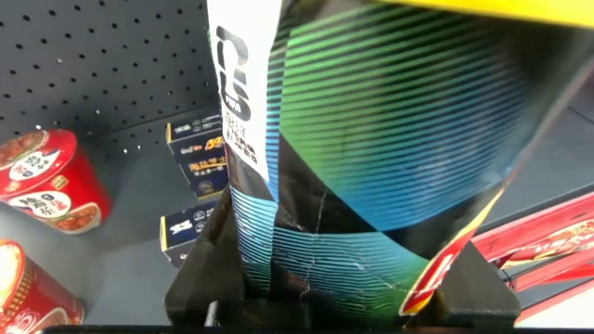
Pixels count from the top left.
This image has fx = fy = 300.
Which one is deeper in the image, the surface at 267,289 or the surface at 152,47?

The surface at 152,47 lies farther out.

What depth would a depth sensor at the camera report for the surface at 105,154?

The camera is 18.0 in from the surface at 105,154.

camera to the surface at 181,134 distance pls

Close to 13.6 in.

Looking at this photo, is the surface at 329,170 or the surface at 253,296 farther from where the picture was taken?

I think the surface at 253,296.

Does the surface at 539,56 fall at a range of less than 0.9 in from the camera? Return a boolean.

false

